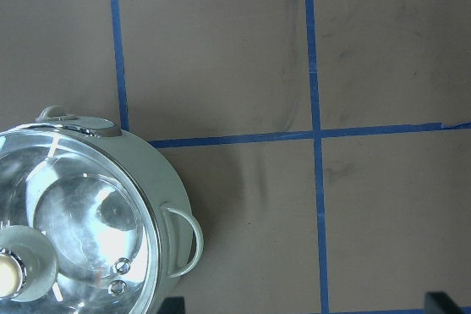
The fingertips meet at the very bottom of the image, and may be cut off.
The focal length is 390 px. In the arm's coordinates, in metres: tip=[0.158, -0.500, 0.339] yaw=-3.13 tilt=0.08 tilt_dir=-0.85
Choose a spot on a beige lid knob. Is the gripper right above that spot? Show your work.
Beige lid knob: at (10, 267)
Where the gripper would land: (296, 194)
Gap right in the picture ≈ -0.232 m
Gap up in the picture ≈ -0.031 m
Picture right, in the arm's axes = (cos(yaw), sin(yaw)) = (cos(-3.13), sin(-3.13)) = (-1.000, -0.012)
Picture up, in the arm's axes = (-sin(yaw), cos(yaw)) = (0.012, -1.000)
Move = gap right · picture right + gap up · picture up = -0.232 · (-1.000, -0.012) + (-0.031) · (0.012, -1.000) = (0.232, 0.034) m
Goal = tip + move = (0.158, -0.500) + (0.232, 0.034) = (0.390, -0.466) m
Distance to move = √(0.232² + 0.034²) = 0.234 m
Lined up (within 0.02 m)? 0.234 ≥ 0.02, so no
